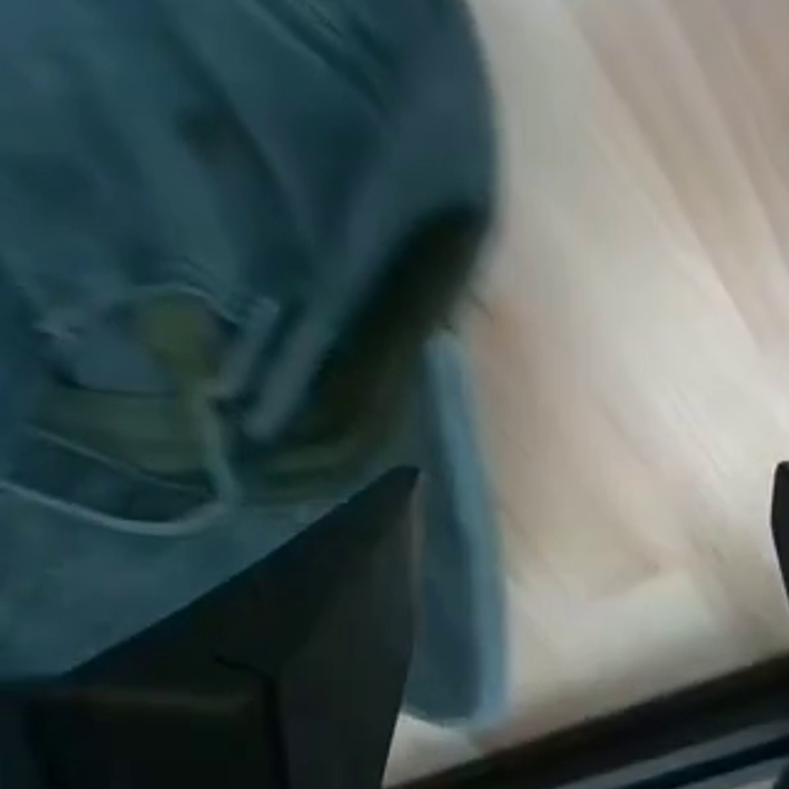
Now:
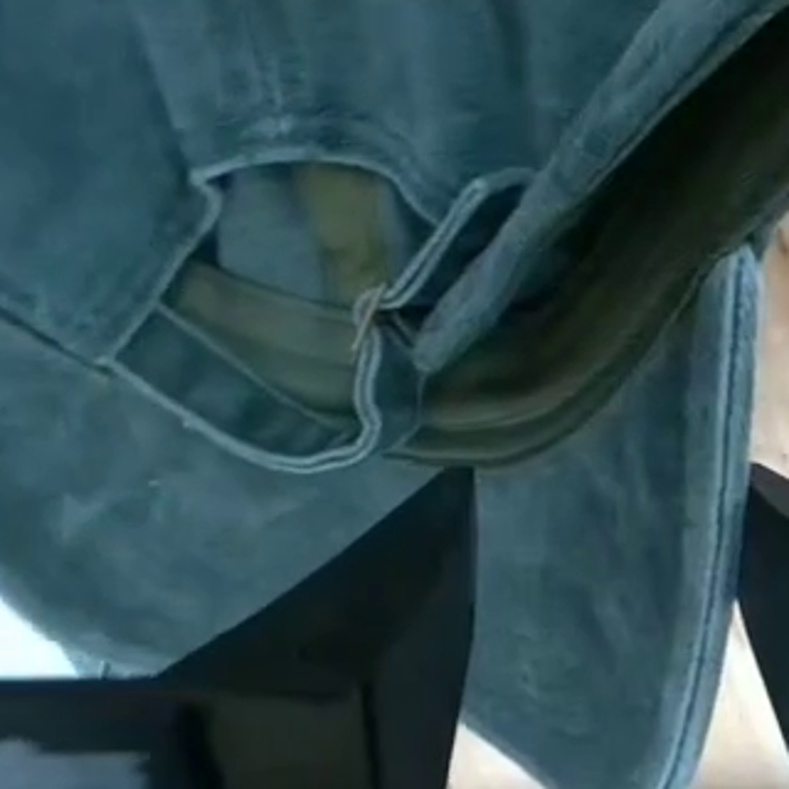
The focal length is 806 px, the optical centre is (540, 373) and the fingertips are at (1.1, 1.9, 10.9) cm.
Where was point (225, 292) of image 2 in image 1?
[85, 404]
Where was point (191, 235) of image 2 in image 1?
[44, 366]
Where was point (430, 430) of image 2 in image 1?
[276, 479]
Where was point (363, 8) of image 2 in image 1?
[157, 186]
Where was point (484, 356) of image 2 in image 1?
[301, 420]
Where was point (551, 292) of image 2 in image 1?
[338, 373]
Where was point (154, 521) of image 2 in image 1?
[60, 602]
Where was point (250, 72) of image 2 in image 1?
[82, 247]
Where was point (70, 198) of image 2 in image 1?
out of view
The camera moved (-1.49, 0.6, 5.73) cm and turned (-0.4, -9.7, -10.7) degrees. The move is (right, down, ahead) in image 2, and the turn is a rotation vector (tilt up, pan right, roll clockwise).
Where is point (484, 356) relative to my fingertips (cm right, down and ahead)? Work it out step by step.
In image 1: (301, 420)
Lens distortion: small
Corrected for the turn = (301, 420) rotated by (0.4, 9.7, 10.7) degrees = (439, 382)
Disparity in x = 439 − 484 = -45 px
Pixels from centre = 439 − 540 = -101 px
Depth = (focal length × move right − pixels from centre × move ahead) ÷ disparity = (806 × (-1.49) − (-101) × 5.73) ÷ (-45) = (-1200.94 − (-578.73)) ÷ (-45) = -622.21 ÷ (-45) = 13.8 cm
Right of the camera = (x − centre x) × depth ÷ focal length = (484 − 540) × 13.8 ÷ 806 = -1.0 cm
Down from the camera = (y − centre y) × depth ÷ focal length = (356 − 373) × 13.8 ÷ 806 = -0.3 cm
Offset = (right, down, depth) − fingertips = (-1.0, -0.3, 13.8) − (1.1, 1.9, 10.9) = (-2.1, -2.2, 2.9) cm
Between the fingers? no
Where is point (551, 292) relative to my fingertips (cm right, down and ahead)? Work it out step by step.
In image 1: (338, 373)
Lens distortion: small
Corrected for the turn = (338, 373) rotated by (0.4, 9.7, 10.7) degrees = (482, 343)
Disparity in x = 482 − 551 = -69 px
Pixels from centre = 482 − 540 = -58 px
Depth = (focal length × move right − pixels from centre × move ahead) ÷ disparity = (806 × (-1.49) − (-58) × 5.73) ÷ (-69) = (-1200.94 − (-332.34)) ÷ (-69) = -868.6 ÷ (-69) = 12.6 cm
Right of the camera = (x − centre x) × depth ÷ focal length = (551 − 540) × 12.6 ÷ 806 = 0.2 cm
Down from the camera = (y − centre y) × depth ÷ focal length = (292 − 373) × 12.6 ÷ 806 = -1.3 cm
Offset = (right, down, depth) − fingertips = (0.2, -1.3, 12.6) − (1.1, 1.9, 10.9) = (-0.9, -3.2, 1.7) cm
Between the fingers? no
